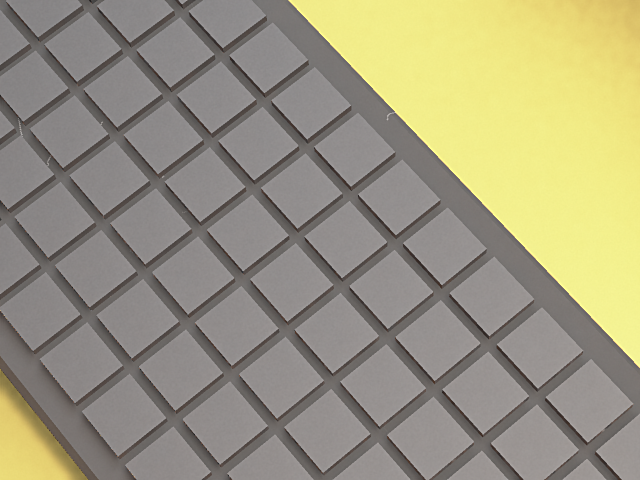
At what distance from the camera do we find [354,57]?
0.516 meters

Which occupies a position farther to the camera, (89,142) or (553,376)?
(89,142)

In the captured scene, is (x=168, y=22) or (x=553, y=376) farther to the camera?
(x=168, y=22)

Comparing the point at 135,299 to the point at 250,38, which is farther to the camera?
the point at 250,38

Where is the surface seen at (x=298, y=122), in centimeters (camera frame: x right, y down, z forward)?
(-0.6, -3.3, 49.0)

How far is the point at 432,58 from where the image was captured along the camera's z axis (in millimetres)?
514

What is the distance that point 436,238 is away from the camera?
1.557ft

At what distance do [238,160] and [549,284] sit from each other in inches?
3.63

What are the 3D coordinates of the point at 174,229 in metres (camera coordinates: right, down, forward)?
(-0.040, -0.003, 0.480)

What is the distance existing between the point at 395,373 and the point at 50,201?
0.108 meters

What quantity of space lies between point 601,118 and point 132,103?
5.28 inches

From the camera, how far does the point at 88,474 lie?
0.460 meters

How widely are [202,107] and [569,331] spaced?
0.394 ft

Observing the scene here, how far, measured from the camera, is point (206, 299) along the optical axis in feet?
1.548

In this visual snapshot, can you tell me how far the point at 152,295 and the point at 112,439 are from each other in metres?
0.041

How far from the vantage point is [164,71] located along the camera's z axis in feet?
1.635

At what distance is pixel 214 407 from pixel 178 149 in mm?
76

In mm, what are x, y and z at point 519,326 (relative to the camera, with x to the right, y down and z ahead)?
(53, 23, 464)

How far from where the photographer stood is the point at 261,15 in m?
0.503

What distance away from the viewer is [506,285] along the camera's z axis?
468mm

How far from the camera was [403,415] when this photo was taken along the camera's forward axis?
46.0 cm
